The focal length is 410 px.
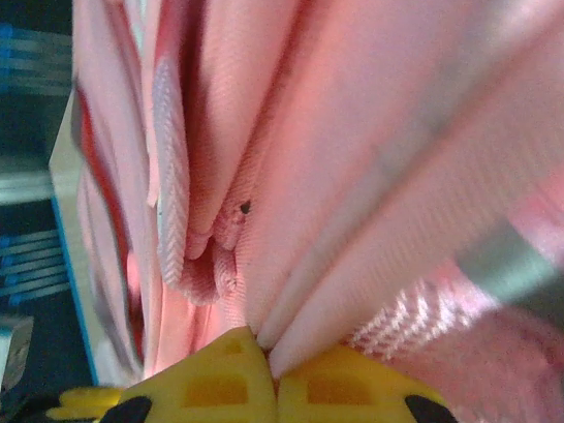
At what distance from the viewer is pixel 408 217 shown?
72 millimetres

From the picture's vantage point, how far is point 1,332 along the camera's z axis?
25.1cm

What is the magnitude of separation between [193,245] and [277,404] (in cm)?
5.2

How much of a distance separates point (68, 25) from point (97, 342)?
0.477 metres

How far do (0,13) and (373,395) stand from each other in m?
0.505

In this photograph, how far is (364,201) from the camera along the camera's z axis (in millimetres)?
75

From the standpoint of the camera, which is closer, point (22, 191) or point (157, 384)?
point (157, 384)

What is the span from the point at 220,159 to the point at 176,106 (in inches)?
0.66

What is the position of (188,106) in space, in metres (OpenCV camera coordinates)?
(-0.023, -0.026, 0.098)

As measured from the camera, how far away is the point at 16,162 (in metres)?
0.710

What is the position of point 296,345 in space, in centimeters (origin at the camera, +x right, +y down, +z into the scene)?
(0.3, 2.5, 7.6)

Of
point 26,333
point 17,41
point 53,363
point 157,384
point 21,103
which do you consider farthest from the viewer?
point 53,363

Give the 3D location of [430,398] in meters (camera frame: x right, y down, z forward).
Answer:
(0.023, 0.029, 0.063)

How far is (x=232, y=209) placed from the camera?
0.102 m

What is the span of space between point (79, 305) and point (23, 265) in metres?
0.129

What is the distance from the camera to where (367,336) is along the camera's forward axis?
0.264ft

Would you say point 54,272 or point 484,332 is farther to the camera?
point 54,272

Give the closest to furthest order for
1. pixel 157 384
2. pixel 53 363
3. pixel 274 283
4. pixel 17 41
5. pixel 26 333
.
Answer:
pixel 157 384
pixel 274 283
pixel 26 333
pixel 17 41
pixel 53 363

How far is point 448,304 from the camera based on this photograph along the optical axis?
7.7 centimetres

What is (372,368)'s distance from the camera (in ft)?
0.236

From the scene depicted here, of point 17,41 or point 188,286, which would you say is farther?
point 17,41

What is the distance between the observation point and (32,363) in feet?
2.355

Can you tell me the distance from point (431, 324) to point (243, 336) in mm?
38
